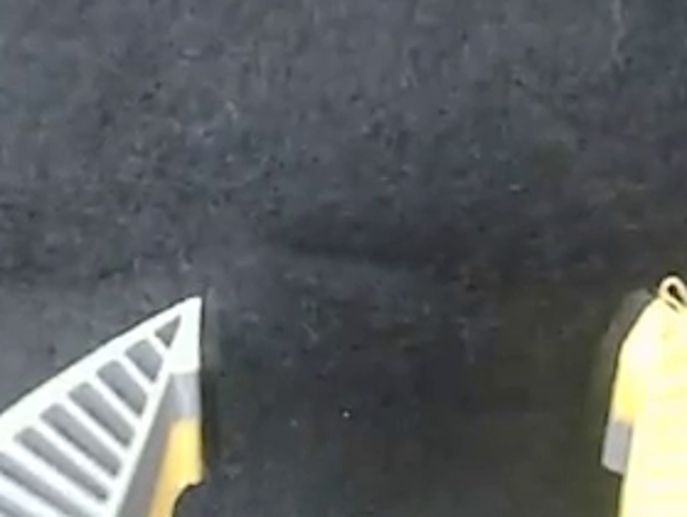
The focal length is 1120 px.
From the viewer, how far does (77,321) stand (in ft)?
0.440

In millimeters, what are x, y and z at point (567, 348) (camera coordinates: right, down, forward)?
(26, 10, 134)

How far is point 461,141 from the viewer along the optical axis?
0.124 meters

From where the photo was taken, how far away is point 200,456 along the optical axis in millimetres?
120

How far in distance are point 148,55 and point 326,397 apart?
0.152 feet

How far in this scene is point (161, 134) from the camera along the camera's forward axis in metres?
0.125

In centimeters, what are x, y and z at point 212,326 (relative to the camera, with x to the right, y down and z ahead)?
(-1.5, 0.8, 13.3)

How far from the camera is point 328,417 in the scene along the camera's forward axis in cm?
13.8

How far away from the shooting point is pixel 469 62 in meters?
0.121

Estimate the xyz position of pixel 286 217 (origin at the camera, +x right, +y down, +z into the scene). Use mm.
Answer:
(-7, -5, 129)

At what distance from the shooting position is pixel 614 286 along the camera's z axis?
13.1 cm

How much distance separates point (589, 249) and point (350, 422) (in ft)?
0.115

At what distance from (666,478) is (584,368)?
34mm

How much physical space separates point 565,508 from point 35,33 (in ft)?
0.278

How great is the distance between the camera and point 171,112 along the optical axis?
12.4 centimetres

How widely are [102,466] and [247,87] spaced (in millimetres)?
45

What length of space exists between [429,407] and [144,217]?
0.134 feet

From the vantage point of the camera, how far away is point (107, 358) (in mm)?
113
